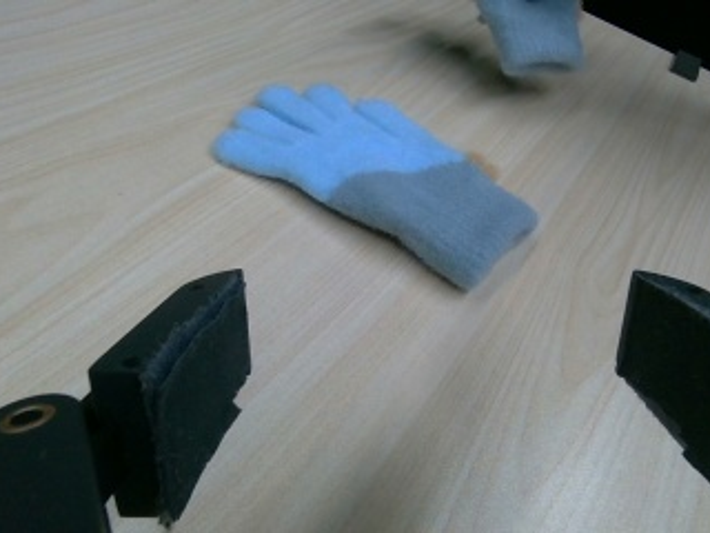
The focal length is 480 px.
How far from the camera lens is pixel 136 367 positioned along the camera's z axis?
0.066 metres

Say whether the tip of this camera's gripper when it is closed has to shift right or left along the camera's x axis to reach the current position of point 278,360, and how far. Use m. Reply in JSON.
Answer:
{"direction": "left", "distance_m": 0.042}

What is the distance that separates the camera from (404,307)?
0.566 ft

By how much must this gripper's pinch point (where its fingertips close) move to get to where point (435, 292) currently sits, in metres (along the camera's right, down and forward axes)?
(0.012, 0.002, 0.067)

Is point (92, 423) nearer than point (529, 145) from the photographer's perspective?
Yes

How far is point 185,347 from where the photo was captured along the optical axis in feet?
0.242

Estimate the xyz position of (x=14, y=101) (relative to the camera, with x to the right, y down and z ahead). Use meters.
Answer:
(-0.139, -0.068, 0.208)

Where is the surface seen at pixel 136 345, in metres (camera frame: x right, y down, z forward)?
(-0.031, 0.011, 0.070)

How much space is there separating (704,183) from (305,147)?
227mm

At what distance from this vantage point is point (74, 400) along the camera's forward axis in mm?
68

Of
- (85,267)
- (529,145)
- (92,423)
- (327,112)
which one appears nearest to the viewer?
(92,423)

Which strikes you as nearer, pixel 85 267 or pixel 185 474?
pixel 185 474

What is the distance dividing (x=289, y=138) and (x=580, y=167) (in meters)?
0.152

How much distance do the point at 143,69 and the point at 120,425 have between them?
215mm

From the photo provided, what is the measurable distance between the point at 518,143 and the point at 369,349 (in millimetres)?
155

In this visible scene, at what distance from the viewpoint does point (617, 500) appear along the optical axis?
5.47 inches

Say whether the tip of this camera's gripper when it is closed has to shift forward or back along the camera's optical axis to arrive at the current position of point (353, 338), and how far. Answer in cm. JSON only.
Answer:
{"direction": "forward", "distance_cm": 4.9}

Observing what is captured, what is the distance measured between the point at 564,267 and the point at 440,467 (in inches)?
4.13

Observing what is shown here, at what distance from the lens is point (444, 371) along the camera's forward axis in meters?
0.158

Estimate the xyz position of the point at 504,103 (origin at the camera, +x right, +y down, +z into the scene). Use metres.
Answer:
(0.088, -0.096, 0.276)

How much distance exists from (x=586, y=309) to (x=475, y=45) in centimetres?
21.2

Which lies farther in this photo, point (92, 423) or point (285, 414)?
point (285, 414)

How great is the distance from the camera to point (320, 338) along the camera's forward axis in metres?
0.160

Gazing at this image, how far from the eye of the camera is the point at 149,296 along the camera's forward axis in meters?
0.160

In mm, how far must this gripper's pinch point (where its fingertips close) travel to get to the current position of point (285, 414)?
60

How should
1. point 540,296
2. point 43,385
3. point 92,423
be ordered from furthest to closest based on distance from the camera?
point 540,296, point 43,385, point 92,423

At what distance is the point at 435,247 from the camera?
6.83 inches
